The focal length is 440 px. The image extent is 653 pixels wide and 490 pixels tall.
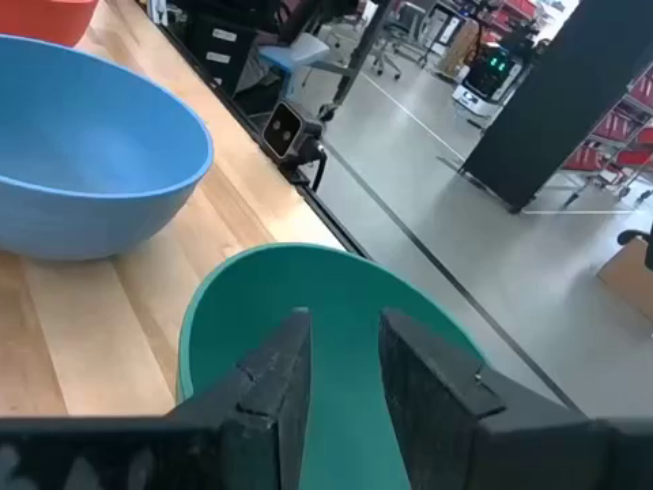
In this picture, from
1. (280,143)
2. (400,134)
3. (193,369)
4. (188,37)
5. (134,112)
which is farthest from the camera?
(400,134)

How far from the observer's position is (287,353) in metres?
0.08

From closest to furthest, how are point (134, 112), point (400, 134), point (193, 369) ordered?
point (193, 369), point (134, 112), point (400, 134)

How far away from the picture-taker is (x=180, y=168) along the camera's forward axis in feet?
0.86

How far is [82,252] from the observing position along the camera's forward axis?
7.87 inches

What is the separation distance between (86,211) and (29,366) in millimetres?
74

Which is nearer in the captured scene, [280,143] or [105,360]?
[105,360]

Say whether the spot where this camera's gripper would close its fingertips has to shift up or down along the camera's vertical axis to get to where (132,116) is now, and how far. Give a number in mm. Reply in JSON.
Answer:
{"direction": "up", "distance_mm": 103}

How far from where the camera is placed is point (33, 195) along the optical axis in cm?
16.4

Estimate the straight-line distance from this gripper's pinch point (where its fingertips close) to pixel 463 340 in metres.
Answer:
0.13

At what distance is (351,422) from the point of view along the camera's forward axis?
23.3 cm

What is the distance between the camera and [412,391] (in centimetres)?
8.1

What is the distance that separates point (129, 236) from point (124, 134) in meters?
0.11

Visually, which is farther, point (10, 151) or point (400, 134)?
point (400, 134)

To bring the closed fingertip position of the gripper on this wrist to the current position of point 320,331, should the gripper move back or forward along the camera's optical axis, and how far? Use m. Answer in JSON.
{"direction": "forward", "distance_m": 0.126}

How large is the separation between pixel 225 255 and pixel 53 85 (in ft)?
0.49

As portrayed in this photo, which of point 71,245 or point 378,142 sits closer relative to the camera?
point 71,245

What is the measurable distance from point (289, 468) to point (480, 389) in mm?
32

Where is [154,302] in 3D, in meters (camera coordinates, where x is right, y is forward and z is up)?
(-0.097, 0.243, -0.032)

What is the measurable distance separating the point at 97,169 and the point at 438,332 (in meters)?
0.23

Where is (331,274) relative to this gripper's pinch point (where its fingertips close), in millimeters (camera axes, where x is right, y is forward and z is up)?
(-3, 117, 5)

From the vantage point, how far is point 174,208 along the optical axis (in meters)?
0.22

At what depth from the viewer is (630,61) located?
2.41 meters

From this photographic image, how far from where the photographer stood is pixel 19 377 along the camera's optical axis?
0.591 feet

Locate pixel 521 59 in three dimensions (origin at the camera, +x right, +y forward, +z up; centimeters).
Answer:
(172.9, 398.6, 164.9)

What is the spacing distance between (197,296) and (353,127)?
3049mm

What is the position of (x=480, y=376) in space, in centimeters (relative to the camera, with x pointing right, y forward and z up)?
(2.4, 7.1, -2.1)
